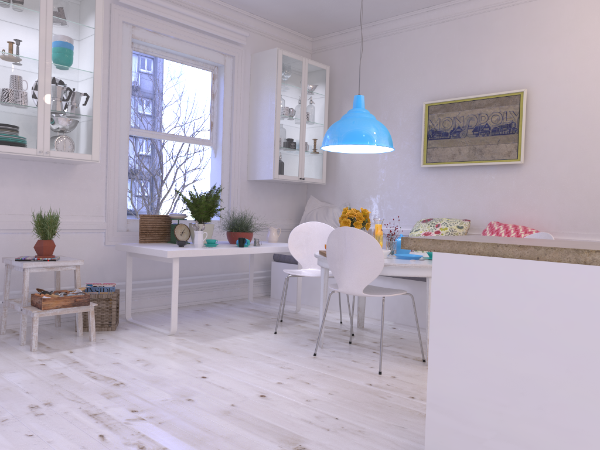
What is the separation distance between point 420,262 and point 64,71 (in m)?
2.78

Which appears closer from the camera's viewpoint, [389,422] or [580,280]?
[580,280]

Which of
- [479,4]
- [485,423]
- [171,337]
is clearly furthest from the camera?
[479,4]

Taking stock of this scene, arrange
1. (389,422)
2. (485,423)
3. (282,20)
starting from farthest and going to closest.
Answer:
(282,20) > (389,422) > (485,423)

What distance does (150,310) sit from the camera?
4599 mm

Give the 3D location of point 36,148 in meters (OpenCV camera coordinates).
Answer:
(-1.79, -0.52, 3.54)

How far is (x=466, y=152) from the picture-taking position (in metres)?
4.75

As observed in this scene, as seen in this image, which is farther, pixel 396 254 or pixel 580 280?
pixel 396 254

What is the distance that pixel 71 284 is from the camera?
4.15 meters

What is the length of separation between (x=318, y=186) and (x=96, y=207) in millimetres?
2598

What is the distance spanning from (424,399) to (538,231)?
2.22 meters

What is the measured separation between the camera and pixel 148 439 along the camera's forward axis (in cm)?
206

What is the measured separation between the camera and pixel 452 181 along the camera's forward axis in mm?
4901

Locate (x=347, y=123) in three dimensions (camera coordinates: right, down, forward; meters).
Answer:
(0.34, -0.73, 3.76)

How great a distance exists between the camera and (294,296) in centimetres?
527

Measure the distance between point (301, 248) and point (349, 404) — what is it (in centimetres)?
194

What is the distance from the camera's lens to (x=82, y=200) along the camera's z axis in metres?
4.19

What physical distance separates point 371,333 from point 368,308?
0.64 m

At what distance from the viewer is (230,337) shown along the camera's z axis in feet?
12.3

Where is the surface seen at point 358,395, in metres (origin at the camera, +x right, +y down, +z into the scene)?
(0.30, 0.87, 2.64)

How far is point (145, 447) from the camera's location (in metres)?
1.99

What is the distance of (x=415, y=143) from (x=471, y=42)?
104 centimetres

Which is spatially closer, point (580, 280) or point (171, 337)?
point (580, 280)
